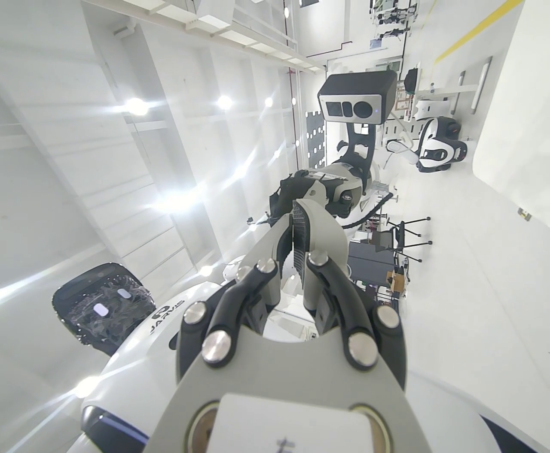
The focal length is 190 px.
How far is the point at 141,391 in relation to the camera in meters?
0.29

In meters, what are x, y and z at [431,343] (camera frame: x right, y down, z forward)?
(1.728, 1.624, 2.366)

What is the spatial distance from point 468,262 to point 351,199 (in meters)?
2.33

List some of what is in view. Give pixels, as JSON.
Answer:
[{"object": "tie", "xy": [258, 221]}]

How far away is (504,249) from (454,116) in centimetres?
196.3

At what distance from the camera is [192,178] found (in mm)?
3589

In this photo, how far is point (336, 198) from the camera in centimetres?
20.1

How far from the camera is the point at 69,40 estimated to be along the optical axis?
2227 mm

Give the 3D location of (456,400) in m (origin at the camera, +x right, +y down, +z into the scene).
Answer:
(0.230, 0.263, 0.266)

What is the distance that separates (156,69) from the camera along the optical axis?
2816 millimetres

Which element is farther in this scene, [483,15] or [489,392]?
[483,15]

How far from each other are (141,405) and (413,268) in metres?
4.04

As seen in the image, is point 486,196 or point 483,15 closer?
point 486,196

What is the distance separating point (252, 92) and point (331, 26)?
3.47 meters

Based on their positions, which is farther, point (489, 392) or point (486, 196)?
point (486, 196)

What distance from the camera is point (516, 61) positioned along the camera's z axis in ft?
1.19

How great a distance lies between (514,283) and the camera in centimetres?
124.3

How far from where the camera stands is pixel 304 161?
6.93 m
